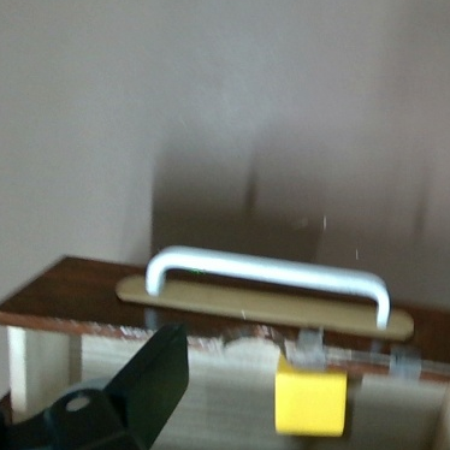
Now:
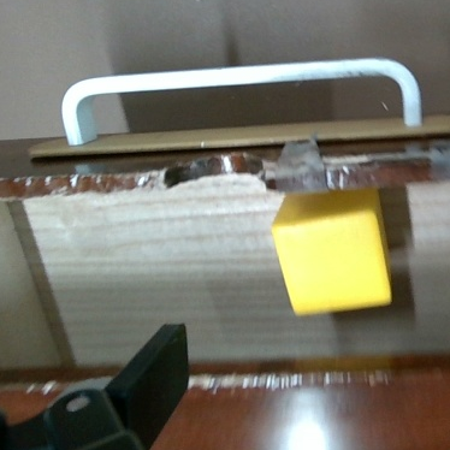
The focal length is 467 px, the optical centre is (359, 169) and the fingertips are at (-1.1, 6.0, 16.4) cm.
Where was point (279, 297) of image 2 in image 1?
[257, 404]
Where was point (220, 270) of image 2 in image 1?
[219, 377]
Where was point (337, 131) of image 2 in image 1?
[333, 319]
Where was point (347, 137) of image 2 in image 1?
[340, 330]
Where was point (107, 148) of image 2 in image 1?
[176, 303]
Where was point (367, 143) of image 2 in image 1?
[352, 337]
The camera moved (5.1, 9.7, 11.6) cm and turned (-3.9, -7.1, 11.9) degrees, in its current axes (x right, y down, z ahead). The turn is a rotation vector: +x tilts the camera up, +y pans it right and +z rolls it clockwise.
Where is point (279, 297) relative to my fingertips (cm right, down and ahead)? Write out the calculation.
Match in image 1: (257, 404)
Lens distortion: small
Without the rotation = (257, 404) rotated by (3.9, 7.1, -11.9) degrees = (363, 372)
Parallax in x = 363 - 279 = 84 px
Pixels from centre = 363 - 359 = 4 px
Depth = (focal length * move right - pixels from centre * move ahead) / parallax = (467 * 5.1 - 4 * 11.6) / 84 = (2381.7 - 46.4) / 84 = 2335.3 / 84 = 27.8 cm
Right of the camera = (x - centre x) * depth / focal length = (279 - 359) * 27.8 / 467 = -4.8 cm
Down from the camera = (y - centre y) * depth / focal length = (297 - 169) * 27.8 / 467 = 7.6 cm
From the fingertips = (right, down, depth) - fingertips = (-4.8, 7.6, 27.8) - (-1.1, 6.0, 16.4) = (-3.7, 1.6, 11.4) cm
Would the fingertips close on that exact spot? no
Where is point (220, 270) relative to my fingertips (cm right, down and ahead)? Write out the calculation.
Match in image 1: (219, 377)
Lens distortion: small
Without the rotation = (219, 377) rotated by (3.9, 7.1, -11.9) degrees = (323, 353)
Parallax in x = 323 - 220 = 103 px
Pixels from centre = 323 - 359 = -36 px
Depth = (focal length * move right - pixels from centre * move ahead) / parallax = (467 * 5.1 - (-36) * 11.6) / 103 = (2381.7 - (-417.6)) / 103 = 2799.3 / 103 = 27.2 cm
Right of the camera = (x - centre x) * depth / focal length = (220 - 359) * 27.2 / 467 = -8.1 cm
Down from the camera = (y - centre y) * depth / focal length = (270 - 169) * 27.2 / 467 = 5.9 cm
From the fingertips = (right, down, depth) - fingertips = (-8.1, 5.9, 27.2) - (-1.1, 6.0, 16.4) = (-7.0, -0.1, 10.8) cm
Would the fingertips close on that exact spot? no
